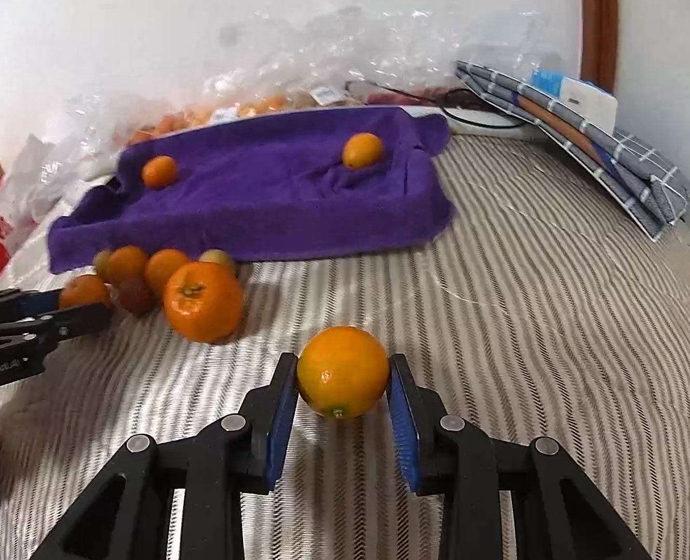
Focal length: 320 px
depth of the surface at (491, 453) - 6.2 cm
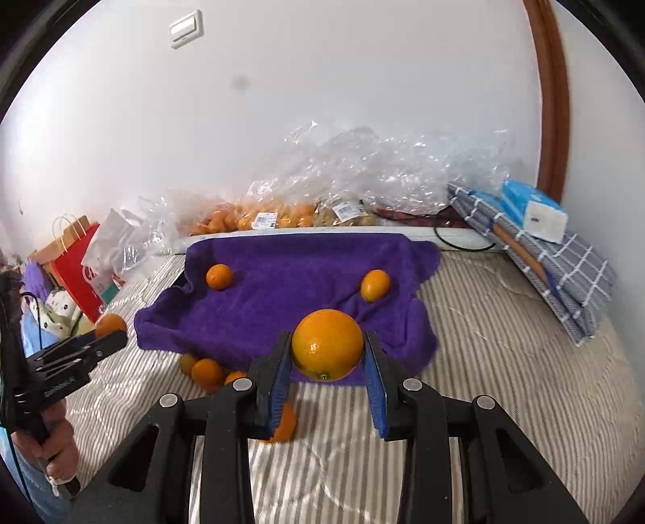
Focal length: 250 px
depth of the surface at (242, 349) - 21.9 cm
